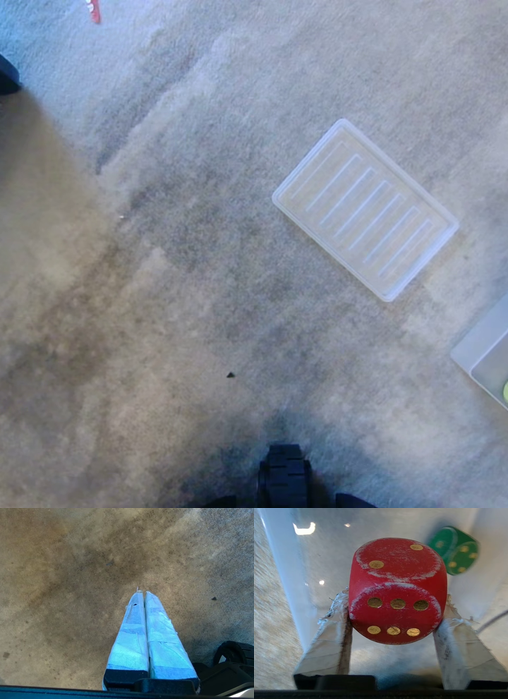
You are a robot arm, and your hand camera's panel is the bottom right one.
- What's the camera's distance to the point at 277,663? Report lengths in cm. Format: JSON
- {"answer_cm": 28.7}
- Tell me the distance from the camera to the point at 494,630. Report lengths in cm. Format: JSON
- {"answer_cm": 51.3}
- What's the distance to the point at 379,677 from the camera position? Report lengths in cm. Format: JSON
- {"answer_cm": 43.6}
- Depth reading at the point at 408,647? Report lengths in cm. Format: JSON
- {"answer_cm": 39.9}
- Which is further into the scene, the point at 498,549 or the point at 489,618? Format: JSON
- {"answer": "point at 489,618"}
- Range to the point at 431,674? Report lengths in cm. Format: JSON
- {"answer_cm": 55.9}
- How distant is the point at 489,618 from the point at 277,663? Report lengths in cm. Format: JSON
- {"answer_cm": 49.5}
